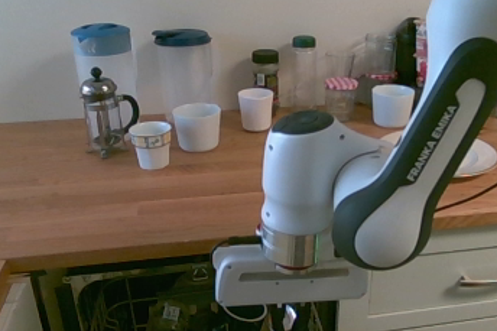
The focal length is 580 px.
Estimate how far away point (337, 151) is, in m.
0.650
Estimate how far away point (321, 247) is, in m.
0.694
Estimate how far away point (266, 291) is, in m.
0.743
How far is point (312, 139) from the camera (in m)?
0.630
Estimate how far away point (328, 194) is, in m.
0.668
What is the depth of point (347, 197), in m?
0.598
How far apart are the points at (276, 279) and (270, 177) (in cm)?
15.1
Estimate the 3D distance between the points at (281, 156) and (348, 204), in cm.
10.4
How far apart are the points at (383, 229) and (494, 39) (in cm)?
20.5
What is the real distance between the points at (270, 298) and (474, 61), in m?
0.393
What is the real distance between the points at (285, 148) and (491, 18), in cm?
24.5
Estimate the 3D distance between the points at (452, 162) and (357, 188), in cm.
9.9
